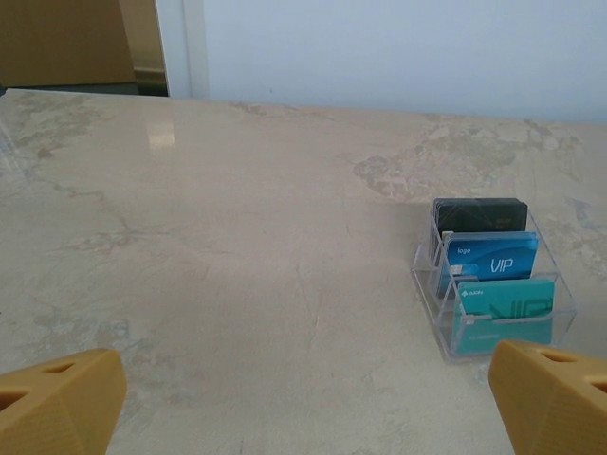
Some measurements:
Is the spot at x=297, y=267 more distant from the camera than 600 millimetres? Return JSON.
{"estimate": false}
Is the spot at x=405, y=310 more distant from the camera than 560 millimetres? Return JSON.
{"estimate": false}
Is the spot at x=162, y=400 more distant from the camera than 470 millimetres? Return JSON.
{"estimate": false}
